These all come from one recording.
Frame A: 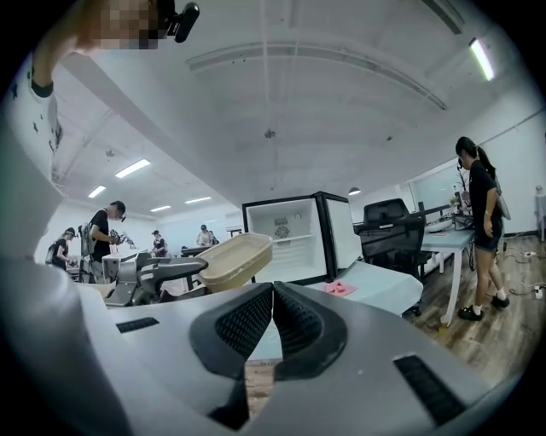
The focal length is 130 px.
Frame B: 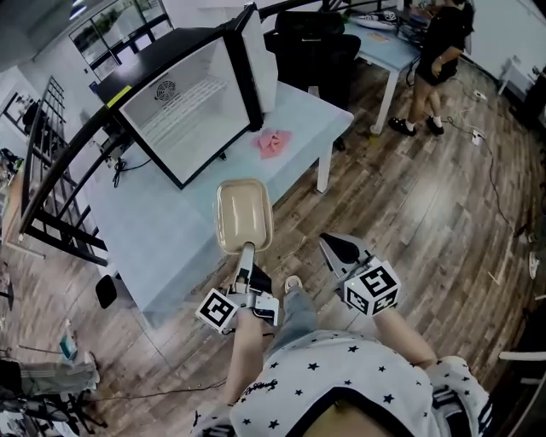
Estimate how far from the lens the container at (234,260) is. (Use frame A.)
Its depth is about 22.4 centimetres.
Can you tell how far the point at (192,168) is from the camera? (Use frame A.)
About 169.8 centimetres.
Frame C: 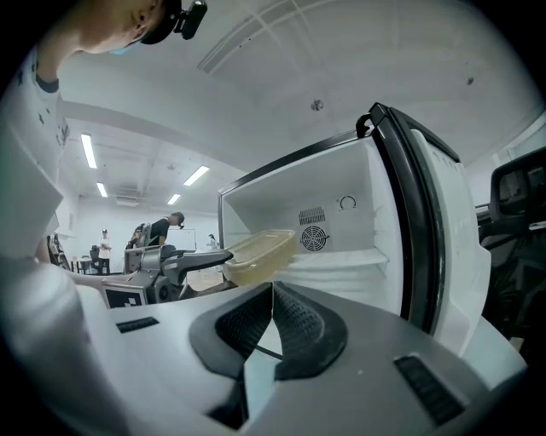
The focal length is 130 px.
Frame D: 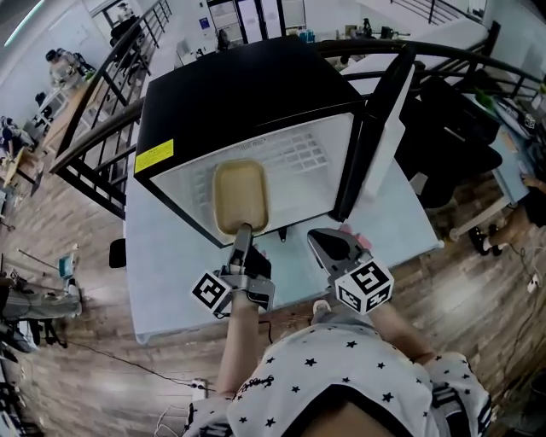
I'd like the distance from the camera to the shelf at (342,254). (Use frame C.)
It's 27.1 centimetres away.
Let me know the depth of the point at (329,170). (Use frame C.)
I'd say 24.2 centimetres.
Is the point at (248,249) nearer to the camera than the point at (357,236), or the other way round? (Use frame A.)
The nearer one is the point at (248,249).
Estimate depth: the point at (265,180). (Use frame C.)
Its depth is about 27.5 centimetres.
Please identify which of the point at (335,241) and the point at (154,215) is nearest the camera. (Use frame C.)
The point at (335,241) is closer to the camera.
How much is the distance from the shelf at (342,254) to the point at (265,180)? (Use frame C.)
24.4 centimetres or so.
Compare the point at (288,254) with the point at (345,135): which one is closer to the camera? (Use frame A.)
The point at (288,254) is the nearer one.
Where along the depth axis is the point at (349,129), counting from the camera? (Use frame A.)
About 280.0 centimetres from the camera.
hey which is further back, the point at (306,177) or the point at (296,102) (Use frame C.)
The point at (296,102) is the more distant one.
